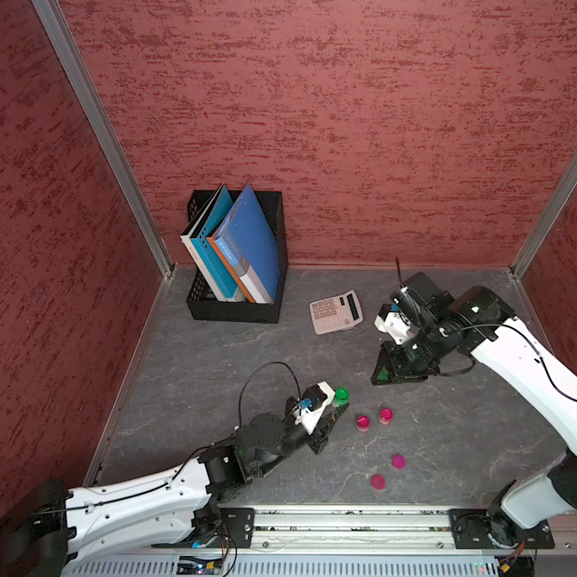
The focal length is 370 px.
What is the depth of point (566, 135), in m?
0.92
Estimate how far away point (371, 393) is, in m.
0.95
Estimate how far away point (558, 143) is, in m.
0.94
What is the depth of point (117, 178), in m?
0.98
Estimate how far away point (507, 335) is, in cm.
46.3
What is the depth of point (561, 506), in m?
0.53
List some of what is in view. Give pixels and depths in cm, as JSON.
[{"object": "blue book", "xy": [249, 242], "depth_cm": 106.3}, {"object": "orange spine book", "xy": [212, 240], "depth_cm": 87.9}, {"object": "black mesh file holder", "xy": [202, 298], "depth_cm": 113.7}, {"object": "pink paint jar", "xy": [363, 423], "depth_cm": 88.0}, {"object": "pink calculator", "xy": [335, 313], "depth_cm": 109.1}, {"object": "teal book", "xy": [221, 203], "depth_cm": 96.3}]
